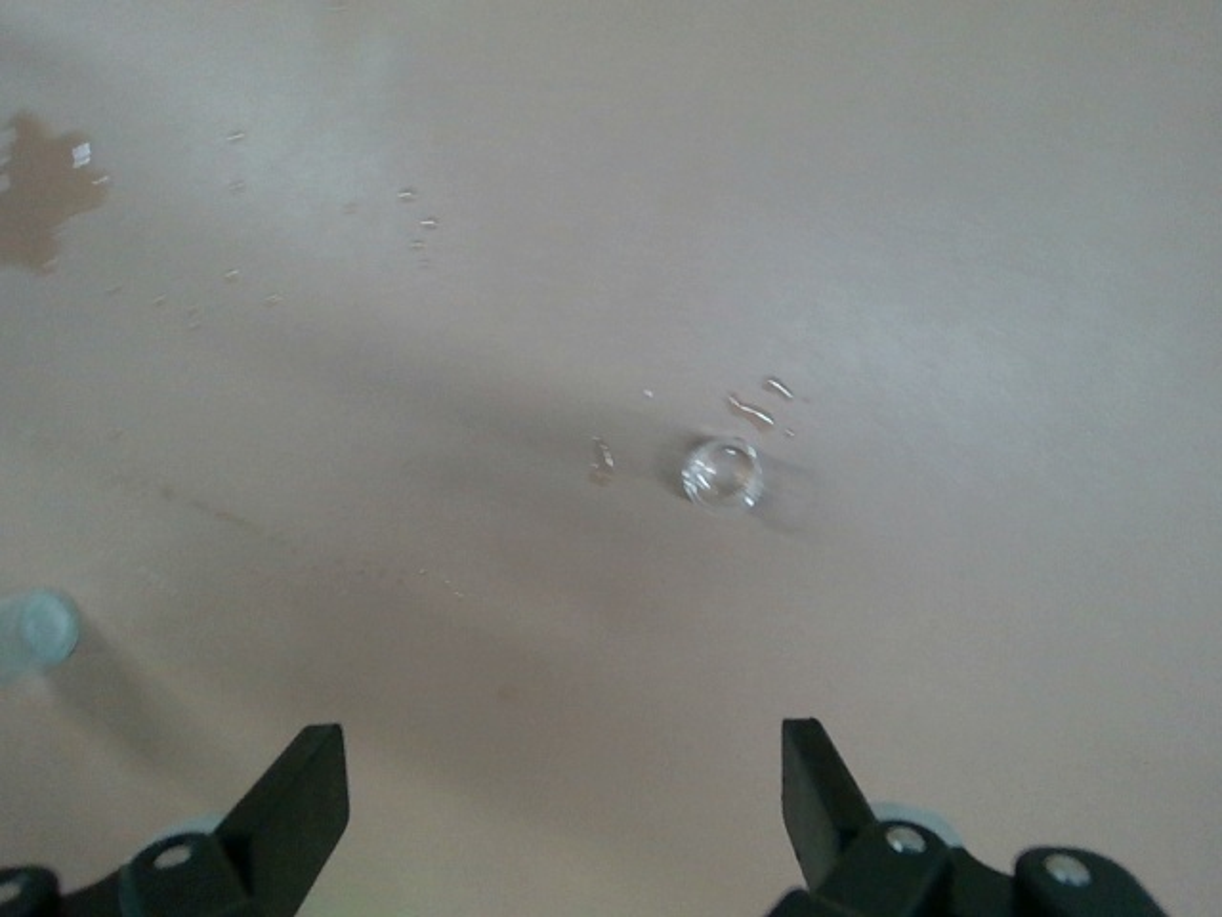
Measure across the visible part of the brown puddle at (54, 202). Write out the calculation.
Actual span: about 10.7 cm
Edge pixels: (54, 136), (54, 264)
Apparent span = 264 - 136 = 128 px
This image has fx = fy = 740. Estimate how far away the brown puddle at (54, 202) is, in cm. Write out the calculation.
Depth = focal length * actual span / apparent span = 740 * 10.7 / 128 = 61.9 cm
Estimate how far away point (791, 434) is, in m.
0.53
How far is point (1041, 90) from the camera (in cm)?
47.4
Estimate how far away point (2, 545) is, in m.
0.69
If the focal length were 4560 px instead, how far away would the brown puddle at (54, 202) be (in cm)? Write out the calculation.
Depth = focal length * actual span / apparent span = 4560 * 10.7 / 128 = 381.2 cm
